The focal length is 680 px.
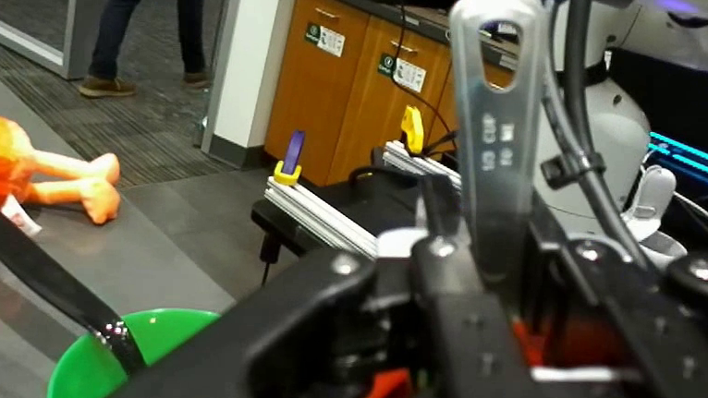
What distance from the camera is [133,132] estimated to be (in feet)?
12.309

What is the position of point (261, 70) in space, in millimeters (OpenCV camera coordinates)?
(-479, -664, 3460)

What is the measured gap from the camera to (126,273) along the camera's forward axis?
18.85 inches

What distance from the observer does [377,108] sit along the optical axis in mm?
3121

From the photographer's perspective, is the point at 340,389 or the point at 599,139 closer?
the point at 340,389

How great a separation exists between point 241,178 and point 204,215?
53.2cm

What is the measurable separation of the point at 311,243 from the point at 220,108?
3.085 metres

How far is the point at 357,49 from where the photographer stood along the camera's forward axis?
10.254 feet

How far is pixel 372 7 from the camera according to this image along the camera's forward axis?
119.11 inches

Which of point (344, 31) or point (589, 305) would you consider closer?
point (589, 305)

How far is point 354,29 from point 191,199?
109.9 cm

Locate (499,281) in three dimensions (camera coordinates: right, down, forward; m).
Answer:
(0.030, 0.017, 0.143)

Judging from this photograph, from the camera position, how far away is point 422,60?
9.505 feet

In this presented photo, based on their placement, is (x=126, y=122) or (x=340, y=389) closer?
(x=340, y=389)

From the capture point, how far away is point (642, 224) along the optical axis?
0.923m

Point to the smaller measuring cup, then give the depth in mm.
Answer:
[501,153], 136 mm

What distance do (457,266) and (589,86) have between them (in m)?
0.480

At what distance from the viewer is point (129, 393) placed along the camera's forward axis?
9.1 cm
